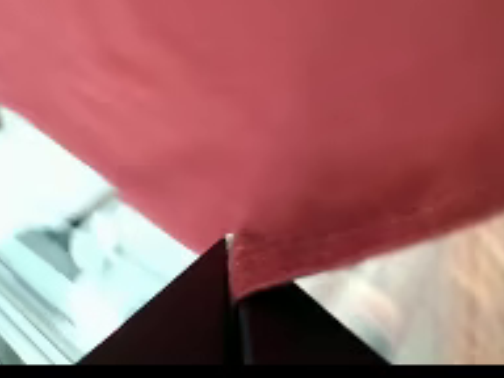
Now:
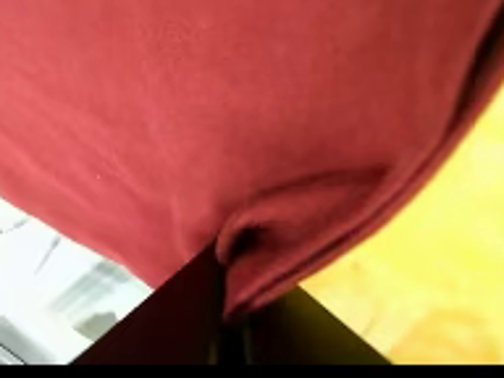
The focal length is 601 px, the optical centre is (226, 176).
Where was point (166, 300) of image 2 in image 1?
on the gripper
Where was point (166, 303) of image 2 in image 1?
on the gripper
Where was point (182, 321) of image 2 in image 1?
on the gripper
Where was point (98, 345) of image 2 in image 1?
on the gripper
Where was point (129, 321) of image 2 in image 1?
on the gripper
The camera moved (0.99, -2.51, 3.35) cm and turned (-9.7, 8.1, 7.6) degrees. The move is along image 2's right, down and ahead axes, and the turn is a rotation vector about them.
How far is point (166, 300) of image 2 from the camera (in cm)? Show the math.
In image 1: it moves with the camera, so can't triangulate
Depth by eye ~ 14.6 cm
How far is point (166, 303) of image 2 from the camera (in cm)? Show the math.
In image 1: it moves with the camera, so can't triangulate
Depth by eye ~ 14.4 cm
